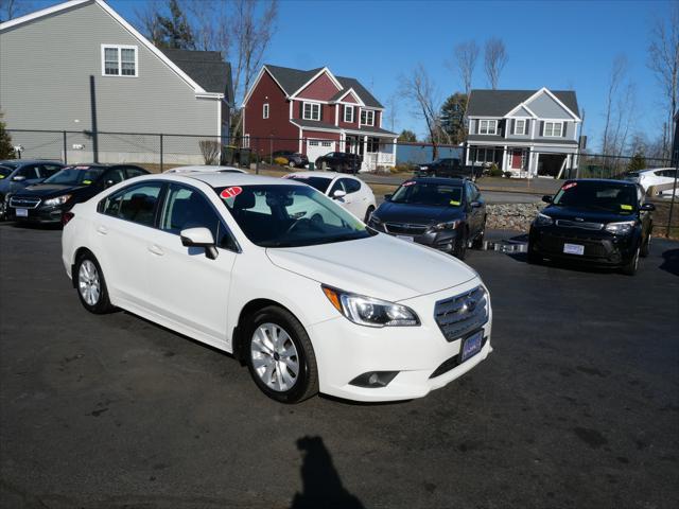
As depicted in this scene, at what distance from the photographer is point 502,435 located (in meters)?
3.93

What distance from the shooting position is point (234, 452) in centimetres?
362

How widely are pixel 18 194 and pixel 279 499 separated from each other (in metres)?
12.2

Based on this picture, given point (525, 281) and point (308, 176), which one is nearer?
point (525, 281)

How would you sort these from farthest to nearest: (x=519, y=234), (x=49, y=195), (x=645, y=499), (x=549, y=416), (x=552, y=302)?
(x=519, y=234), (x=49, y=195), (x=552, y=302), (x=549, y=416), (x=645, y=499)

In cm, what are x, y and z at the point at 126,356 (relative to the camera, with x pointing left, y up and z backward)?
(192, -92, -516)

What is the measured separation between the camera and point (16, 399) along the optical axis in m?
4.28

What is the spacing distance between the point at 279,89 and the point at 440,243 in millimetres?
44869

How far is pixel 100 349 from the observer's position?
5.33 metres

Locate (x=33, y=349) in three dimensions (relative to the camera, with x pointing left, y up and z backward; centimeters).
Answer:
(285, -88, -532)

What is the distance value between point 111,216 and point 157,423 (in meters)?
2.77

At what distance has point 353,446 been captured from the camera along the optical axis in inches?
146

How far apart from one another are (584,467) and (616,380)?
1.73 meters

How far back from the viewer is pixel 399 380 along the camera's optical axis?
12.8ft

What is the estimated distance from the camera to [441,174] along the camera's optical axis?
121ft

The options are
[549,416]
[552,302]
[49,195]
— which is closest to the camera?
[549,416]

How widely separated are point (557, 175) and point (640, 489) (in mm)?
56736

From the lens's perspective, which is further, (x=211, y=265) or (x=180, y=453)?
(x=211, y=265)

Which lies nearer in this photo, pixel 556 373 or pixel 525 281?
pixel 556 373

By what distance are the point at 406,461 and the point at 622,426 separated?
1.71 meters

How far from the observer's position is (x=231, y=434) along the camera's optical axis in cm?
383

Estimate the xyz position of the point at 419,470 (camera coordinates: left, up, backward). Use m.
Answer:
(-0.49, -1.31, -3.46)

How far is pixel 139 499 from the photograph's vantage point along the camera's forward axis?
311 cm
